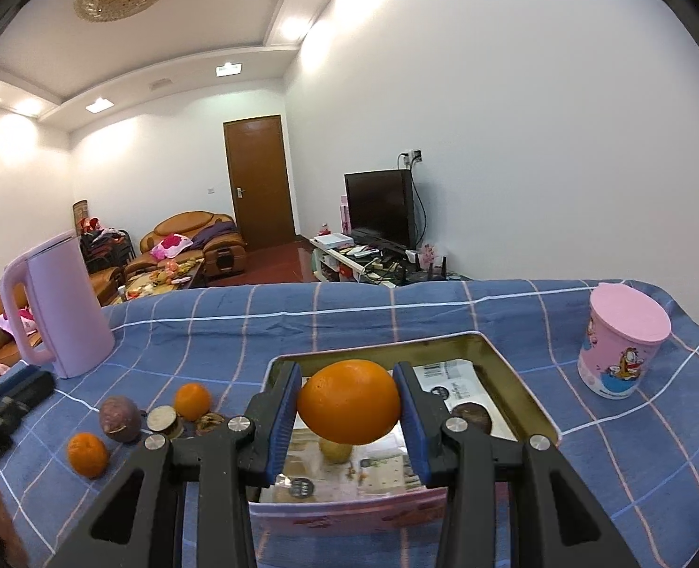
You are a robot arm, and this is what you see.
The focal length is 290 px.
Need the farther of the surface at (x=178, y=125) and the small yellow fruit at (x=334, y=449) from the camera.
That would be the surface at (x=178, y=125).

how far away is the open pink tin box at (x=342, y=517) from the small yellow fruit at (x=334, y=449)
About 0.06 meters.

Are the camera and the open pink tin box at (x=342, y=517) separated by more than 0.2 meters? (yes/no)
No.

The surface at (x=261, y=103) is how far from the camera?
I'd estimate 3.64 meters.

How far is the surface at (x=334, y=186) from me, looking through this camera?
Looks like 2.73 meters.

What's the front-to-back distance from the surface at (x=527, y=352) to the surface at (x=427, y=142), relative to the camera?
Around 1.13 meters, I think.

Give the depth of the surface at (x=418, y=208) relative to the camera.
Its depth is about 1.59 meters.

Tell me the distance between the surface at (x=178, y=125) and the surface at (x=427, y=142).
Estimated: 3.77 meters.

